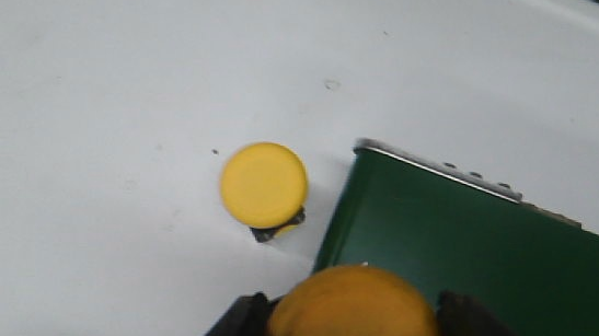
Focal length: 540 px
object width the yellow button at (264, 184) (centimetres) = 3.8
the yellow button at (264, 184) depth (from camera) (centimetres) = 23.5
